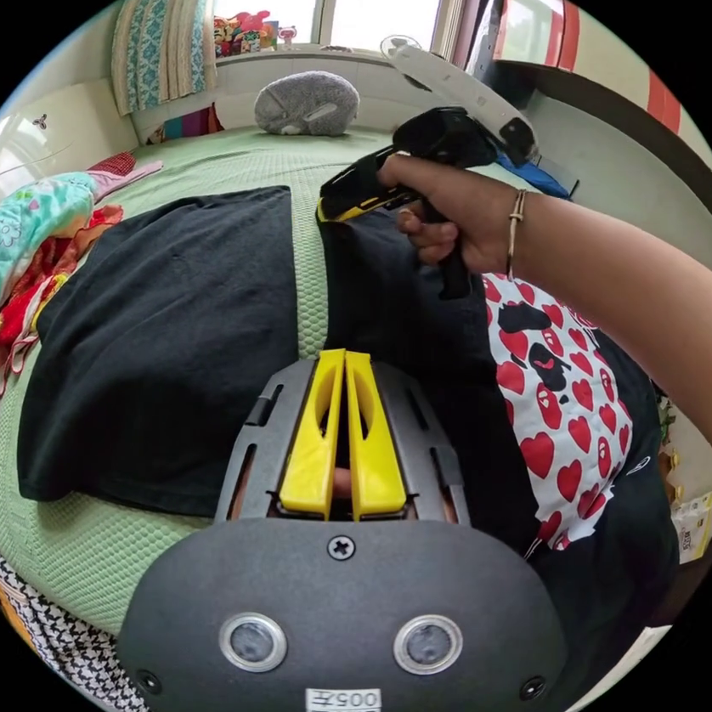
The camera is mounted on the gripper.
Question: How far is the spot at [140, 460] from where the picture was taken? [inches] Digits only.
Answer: 4.3

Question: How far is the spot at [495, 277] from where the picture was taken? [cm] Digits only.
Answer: 28.4

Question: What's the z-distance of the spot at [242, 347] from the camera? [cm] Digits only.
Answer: 14.6

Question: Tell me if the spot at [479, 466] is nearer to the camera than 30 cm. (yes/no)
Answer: Yes.

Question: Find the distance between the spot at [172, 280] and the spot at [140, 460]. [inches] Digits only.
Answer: 5.9

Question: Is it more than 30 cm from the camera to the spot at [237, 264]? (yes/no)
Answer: No.

